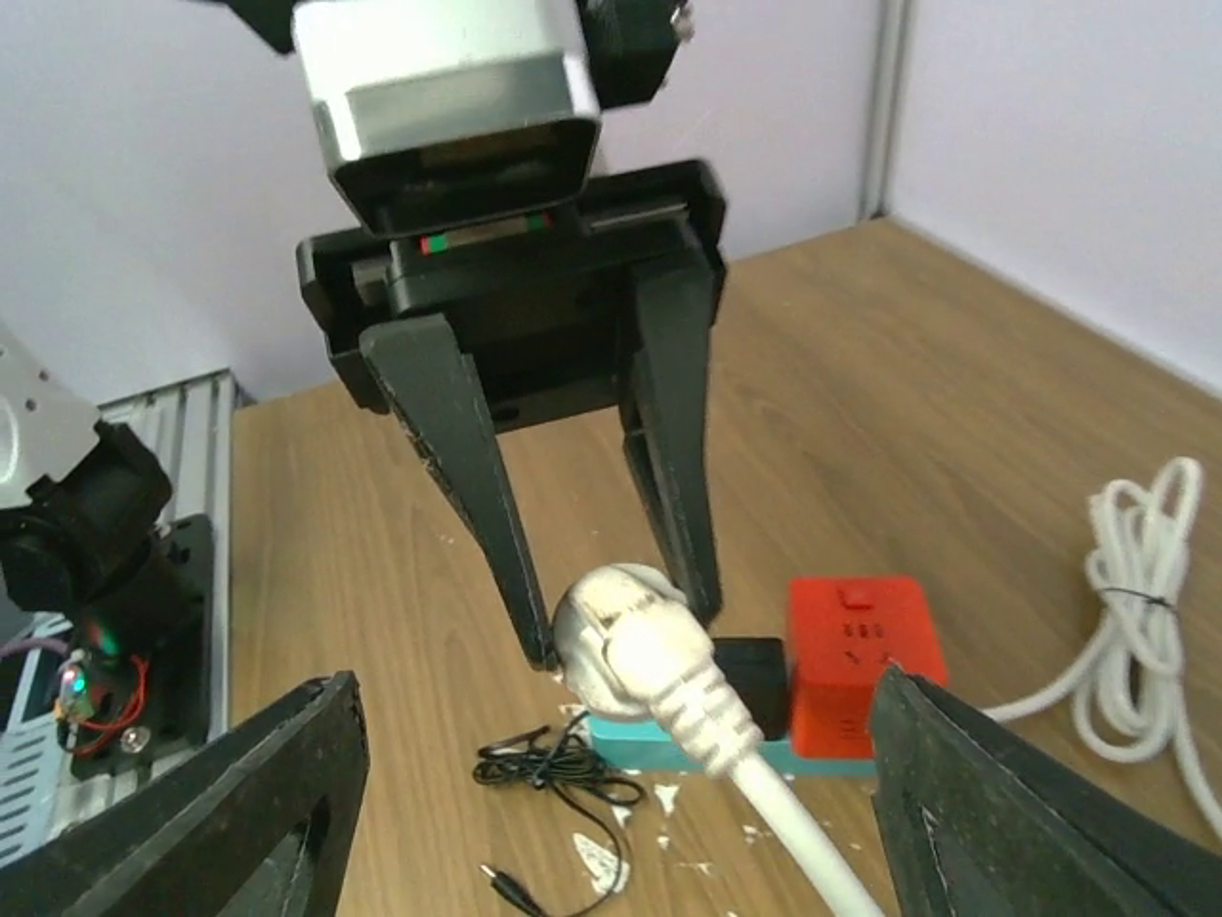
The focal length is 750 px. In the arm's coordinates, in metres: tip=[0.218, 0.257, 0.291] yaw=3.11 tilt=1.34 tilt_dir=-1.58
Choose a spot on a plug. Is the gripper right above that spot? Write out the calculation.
Plug: pixel (634, 631)
Spot straight below the gripper: below the picture
Offset right in the picture ≈ 0.001 m
Offset up in the picture ≈ 0.039 m
Picture right, in the arm's axes = (cos(yaw), sin(yaw)) = (cos(3.11), sin(3.11)) = (-1.000, 0.032)
Picture up, in the arm's axes = (-sin(yaw), cos(yaw)) = (-0.032, -1.000)
Move = offset right · picture right + offset up · picture up = 0.001 · (-1.000, 0.032) + 0.039 · (-0.032, -1.000) = (-0.002, -0.039) m
New position = tip + move = (0.218, 0.257) + (-0.002, -0.039) = (0.216, 0.218) m
Distance to move = √((-0.002)² + (-0.039)²) = 0.039 m
Lined up (within 0.02 m)? 0.039 ≥ 0.02, so no
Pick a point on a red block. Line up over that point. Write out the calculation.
Red block: pixel (860, 660)
Spot straight below the gripper: below the picture
Offset right in the picture ≈ 0.085 m
Offset up in the picture ≈ 0.134 m
Picture right, in the arm's axes = (cos(yaw), sin(yaw)) = (cos(3.11), sin(3.11)) = (-1.000, 0.032)
Picture up, in the arm's axes = (-sin(yaw), cos(yaw)) = (-0.032, -1.000)
Move = offset right · picture right + offset up · picture up = 0.085 · (-1.000, 0.032) + 0.134 · (-0.032, -1.000) = (-0.089, -0.131) m
New position = tip + move = (0.218, 0.257) + (-0.089, -0.131) = (0.129, 0.126) m
Distance to move = √((-0.089)² + (-0.131)²) = 0.158 m
Already lined up (within 0.02 m)? 0.158 ≥ 0.02, so no
